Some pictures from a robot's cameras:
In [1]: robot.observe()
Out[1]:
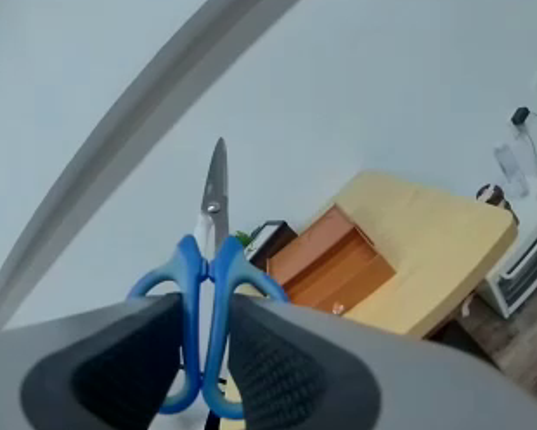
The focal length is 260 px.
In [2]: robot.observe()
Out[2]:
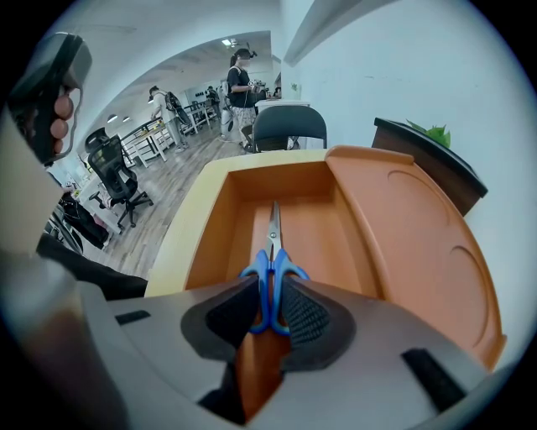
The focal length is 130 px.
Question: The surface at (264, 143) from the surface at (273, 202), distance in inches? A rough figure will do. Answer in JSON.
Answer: {"result_in": 40}

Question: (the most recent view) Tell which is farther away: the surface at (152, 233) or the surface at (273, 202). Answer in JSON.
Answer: {"result": "surface at (152, 233)"}

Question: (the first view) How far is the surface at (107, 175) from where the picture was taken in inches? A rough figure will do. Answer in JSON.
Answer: {"result_in": 36}

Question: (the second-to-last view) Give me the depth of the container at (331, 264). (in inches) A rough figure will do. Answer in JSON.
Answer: {"result_in": 25}

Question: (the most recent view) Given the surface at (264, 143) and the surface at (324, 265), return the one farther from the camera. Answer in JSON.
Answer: {"result": "surface at (264, 143)"}

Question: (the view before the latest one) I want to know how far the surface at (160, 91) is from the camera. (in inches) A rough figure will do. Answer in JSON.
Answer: {"result_in": 32}

